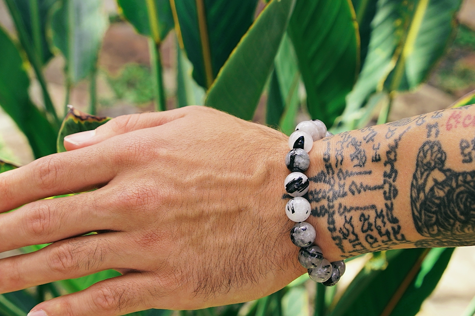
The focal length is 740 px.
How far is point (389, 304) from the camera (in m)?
0.563
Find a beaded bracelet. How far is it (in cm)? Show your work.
Pixel: (303, 205)
Endpoints: (297, 126), (315, 281)
Span in pixels = √((315 − 297)² + (281 − 126)²) = 156 px
Real span ≈ 8.6 cm
Depth = focal length × real span / span in pixels = 740 × 8.6 / 156 = 40.8 cm
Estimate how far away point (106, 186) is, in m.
0.389
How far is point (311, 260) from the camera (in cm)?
40.5
